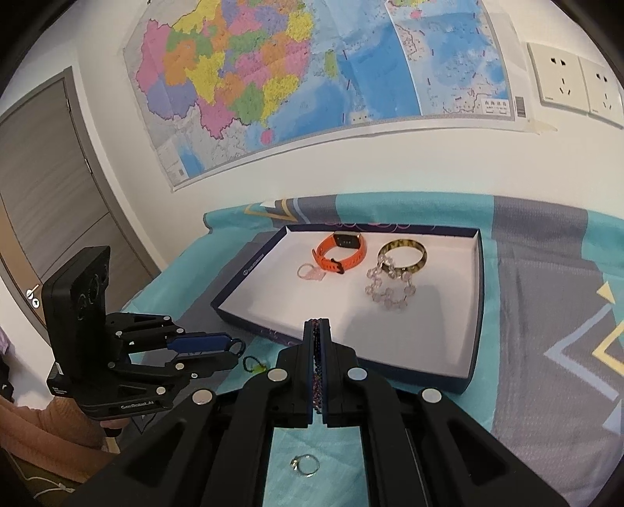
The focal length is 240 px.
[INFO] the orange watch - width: 2.7 inches
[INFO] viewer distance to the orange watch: 12.9 inches
